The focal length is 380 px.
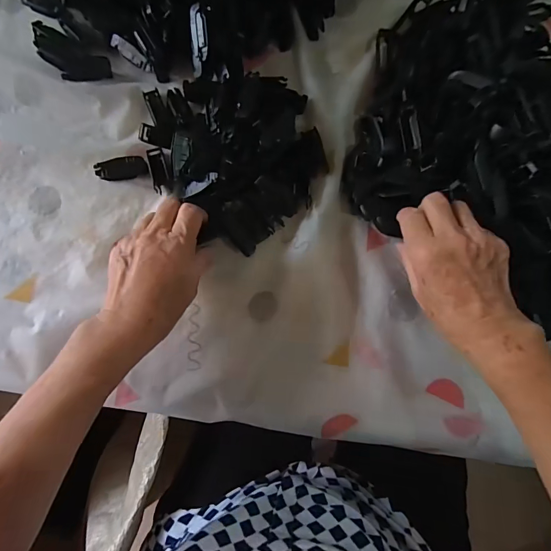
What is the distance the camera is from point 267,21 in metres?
0.409

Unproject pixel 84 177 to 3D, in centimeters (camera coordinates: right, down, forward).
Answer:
(-19.5, -10.0, 38.4)

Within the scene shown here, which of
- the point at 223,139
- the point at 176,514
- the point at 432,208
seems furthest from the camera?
the point at 176,514

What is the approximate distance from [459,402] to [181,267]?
292 mm

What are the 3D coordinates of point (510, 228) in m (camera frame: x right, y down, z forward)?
(0.217, -0.043, 0.352)

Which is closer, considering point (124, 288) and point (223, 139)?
point (124, 288)

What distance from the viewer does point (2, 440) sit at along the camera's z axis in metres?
0.253

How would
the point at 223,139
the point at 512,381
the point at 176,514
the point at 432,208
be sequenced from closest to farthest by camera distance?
1. the point at 512,381
2. the point at 432,208
3. the point at 223,139
4. the point at 176,514

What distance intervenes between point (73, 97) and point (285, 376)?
358 mm

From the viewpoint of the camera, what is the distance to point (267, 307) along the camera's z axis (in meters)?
0.370

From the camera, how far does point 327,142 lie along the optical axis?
0.395 metres

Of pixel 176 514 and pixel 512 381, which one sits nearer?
pixel 512 381

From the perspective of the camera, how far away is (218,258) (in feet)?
1.256

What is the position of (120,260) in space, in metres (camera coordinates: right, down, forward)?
(-0.128, -0.012, 0.309)

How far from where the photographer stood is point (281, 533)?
34.1cm

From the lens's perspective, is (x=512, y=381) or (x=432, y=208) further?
(x=432, y=208)

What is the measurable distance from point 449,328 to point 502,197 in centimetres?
14.4

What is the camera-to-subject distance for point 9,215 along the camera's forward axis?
1.218 feet

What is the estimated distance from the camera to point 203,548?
0.993 feet

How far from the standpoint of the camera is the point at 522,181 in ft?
1.177

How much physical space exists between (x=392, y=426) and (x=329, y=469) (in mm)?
133

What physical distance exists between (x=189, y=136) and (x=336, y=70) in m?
0.176

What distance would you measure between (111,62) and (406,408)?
0.460m
